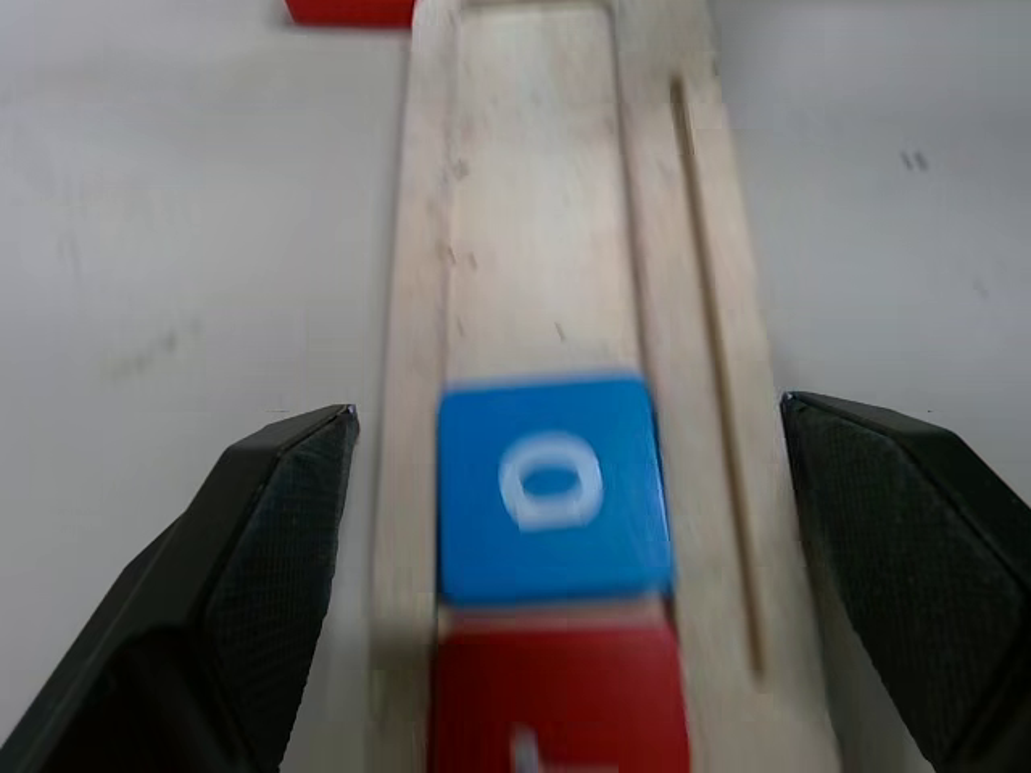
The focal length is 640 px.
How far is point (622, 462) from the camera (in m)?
0.089
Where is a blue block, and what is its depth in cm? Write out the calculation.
Location: (553, 503)
Opposite edges: (440, 497), (660, 483)
Size in the image = √((660 - 440)² + (497 - 483)²) = 220 px
Physical size ≈ 3.1 cm
Distance from the camera = focal length × physical size / size in the image = 640 × 3.1 / 220 = 9.0 cm
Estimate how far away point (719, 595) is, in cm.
8.7
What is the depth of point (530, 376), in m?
0.105
